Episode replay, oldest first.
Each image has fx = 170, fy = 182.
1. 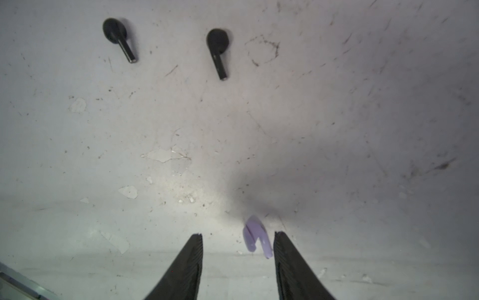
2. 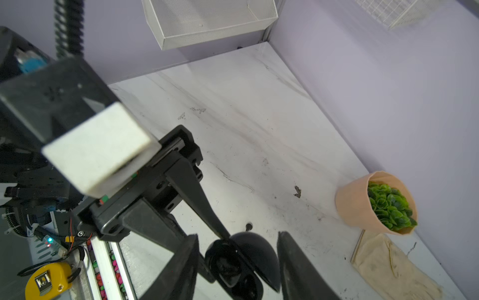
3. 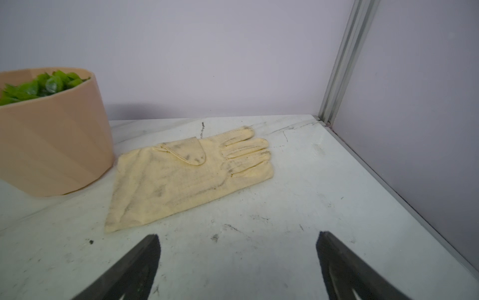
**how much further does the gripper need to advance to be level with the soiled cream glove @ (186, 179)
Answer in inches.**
5.4 inches

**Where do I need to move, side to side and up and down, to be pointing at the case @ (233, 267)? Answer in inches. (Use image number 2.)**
0.0 inches left / 1.1 inches down

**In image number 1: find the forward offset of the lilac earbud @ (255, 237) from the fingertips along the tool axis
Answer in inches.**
1.0 inches

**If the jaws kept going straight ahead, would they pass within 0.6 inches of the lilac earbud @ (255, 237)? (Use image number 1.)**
Nope

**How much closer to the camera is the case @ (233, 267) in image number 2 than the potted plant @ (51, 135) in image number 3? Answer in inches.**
2.5 inches

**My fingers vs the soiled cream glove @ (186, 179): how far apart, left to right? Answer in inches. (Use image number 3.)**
2.8 inches left

